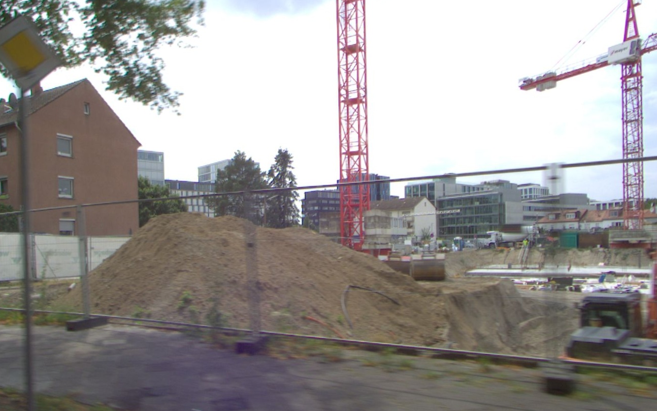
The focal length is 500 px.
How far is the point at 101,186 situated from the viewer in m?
34.8

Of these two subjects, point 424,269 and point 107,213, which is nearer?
point 424,269

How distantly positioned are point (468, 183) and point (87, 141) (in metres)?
34.5

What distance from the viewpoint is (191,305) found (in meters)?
12.2

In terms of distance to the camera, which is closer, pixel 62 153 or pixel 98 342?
pixel 98 342

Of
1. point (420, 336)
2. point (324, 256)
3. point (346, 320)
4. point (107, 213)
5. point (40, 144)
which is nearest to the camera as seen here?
point (346, 320)

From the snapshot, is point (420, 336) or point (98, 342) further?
point (420, 336)

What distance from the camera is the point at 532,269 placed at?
241ft

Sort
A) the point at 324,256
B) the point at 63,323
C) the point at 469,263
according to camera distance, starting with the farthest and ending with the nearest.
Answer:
the point at 469,263 > the point at 324,256 > the point at 63,323

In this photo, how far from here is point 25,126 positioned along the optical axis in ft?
11.4

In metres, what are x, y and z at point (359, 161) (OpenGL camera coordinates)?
(2.56, 3.65, -44.98)

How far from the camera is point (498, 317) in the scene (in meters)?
21.1

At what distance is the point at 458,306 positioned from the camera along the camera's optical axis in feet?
63.3

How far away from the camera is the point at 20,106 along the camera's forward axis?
3.44m

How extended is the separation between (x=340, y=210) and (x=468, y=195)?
40231 millimetres

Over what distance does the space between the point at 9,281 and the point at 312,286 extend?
12.2m

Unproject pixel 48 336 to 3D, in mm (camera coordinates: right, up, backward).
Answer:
(-4283, -1921, -7070)

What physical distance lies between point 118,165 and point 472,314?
28.0 metres

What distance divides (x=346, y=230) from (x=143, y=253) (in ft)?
108

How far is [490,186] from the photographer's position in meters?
5.14

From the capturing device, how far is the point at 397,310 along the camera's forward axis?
16.8 m

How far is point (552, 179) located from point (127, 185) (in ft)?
121

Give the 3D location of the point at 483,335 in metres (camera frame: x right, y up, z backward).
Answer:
(5.70, -4.66, -18.97)
